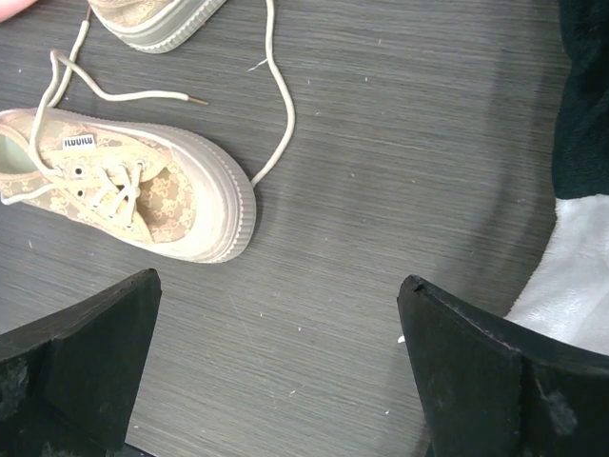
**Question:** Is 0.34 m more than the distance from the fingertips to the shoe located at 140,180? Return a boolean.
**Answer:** True

